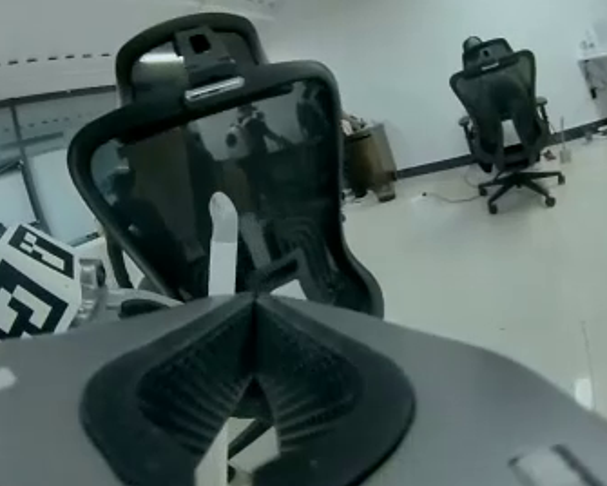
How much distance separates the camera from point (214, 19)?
346mm

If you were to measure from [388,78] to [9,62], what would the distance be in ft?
14.896

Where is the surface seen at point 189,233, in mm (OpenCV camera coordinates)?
(-198, -11, 459)

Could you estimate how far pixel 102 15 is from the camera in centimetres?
168.5

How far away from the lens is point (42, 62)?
1.865m

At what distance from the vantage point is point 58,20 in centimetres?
142.5

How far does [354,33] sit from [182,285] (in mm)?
3483

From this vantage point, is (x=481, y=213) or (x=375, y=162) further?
(x=375, y=162)

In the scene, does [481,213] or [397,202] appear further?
[397,202]

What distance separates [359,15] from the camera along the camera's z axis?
8.273ft

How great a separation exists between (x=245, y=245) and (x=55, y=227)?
357.6cm

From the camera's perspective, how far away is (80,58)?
222.5 centimetres

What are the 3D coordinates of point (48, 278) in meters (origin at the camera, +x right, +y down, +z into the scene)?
(-0.164, 0.035, 0.140)

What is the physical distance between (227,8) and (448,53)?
2589 mm

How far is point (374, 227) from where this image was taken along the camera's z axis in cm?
232.4

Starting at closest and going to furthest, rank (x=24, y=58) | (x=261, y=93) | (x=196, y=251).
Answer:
1. (x=261, y=93)
2. (x=196, y=251)
3. (x=24, y=58)

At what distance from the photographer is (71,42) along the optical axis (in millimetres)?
1851
